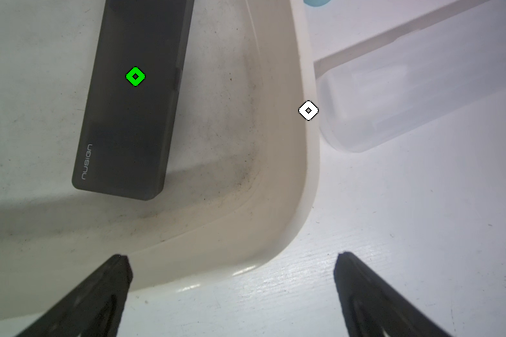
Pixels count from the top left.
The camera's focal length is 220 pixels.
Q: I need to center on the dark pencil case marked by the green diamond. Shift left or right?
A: Left!
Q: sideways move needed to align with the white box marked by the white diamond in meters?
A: I'd say 0.043 metres right.
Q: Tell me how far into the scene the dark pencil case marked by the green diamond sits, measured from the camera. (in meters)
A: Looks like 0.176 metres.
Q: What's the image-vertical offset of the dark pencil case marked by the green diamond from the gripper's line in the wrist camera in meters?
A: About 0.052 metres up.
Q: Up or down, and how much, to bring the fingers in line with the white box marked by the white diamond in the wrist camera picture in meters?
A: Offset is 0.045 metres up.
